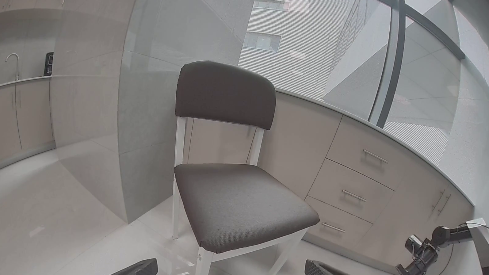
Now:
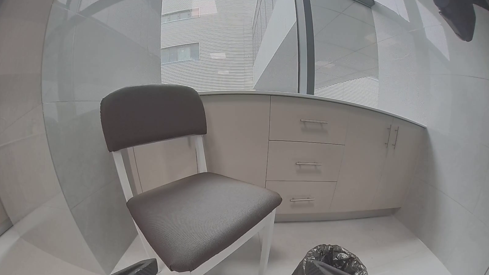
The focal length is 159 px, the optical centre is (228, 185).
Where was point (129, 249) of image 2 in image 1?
[156, 207]
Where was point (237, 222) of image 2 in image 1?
[273, 225]
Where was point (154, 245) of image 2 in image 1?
[191, 216]
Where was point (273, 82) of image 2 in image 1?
[347, 100]
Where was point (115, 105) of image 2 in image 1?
[194, 75]
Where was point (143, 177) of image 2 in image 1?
[193, 149]
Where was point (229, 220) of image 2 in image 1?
[266, 220]
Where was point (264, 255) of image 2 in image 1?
[277, 265]
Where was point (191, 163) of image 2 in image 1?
[243, 152]
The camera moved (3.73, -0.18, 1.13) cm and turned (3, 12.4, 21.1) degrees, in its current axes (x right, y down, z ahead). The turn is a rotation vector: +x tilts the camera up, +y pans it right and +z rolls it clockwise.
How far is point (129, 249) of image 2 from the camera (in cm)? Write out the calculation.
In image 1: (156, 207)
Lens distortion: too large to triangulate
Estimated depth ≈ 80.3 cm
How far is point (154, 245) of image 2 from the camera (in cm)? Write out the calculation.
In image 1: (191, 216)
Lens distortion: too large to triangulate
Estimated depth ≈ 29.8 cm
